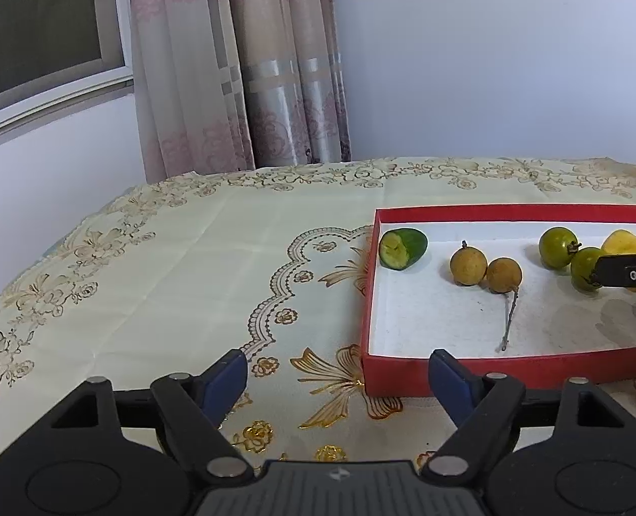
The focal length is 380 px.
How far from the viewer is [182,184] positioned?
625 millimetres

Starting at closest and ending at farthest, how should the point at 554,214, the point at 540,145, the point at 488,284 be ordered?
the point at 488,284 → the point at 554,214 → the point at 540,145

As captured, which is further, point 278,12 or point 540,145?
point 540,145

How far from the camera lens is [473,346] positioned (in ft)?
0.73

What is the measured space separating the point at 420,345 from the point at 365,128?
3.766 feet

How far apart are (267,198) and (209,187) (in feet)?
0.39

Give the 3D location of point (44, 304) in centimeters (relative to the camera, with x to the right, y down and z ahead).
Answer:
(-30.8, 5.0, 34.0)

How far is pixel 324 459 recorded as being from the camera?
0.18 m

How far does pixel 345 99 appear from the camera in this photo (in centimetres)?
123.2

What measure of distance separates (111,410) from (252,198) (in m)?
0.44

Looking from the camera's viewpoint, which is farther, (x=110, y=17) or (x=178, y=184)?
(x=110, y=17)

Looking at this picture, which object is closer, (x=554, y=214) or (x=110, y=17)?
(x=554, y=214)

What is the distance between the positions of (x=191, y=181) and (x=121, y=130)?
0.38 m

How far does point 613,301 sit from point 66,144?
3.280 ft

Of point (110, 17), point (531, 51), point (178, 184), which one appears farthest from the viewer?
point (531, 51)

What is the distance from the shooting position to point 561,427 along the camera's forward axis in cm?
6.5

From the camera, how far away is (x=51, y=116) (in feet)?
2.18

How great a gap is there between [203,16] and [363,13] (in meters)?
0.60

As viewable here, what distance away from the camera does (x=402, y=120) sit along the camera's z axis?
117.5cm

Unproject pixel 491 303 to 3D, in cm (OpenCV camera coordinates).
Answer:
(12.6, 3.3, 25.4)

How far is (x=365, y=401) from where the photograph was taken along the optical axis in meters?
0.20

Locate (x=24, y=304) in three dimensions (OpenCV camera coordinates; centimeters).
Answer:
(-35.0, 5.2, 34.6)

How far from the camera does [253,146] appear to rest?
35.24 inches
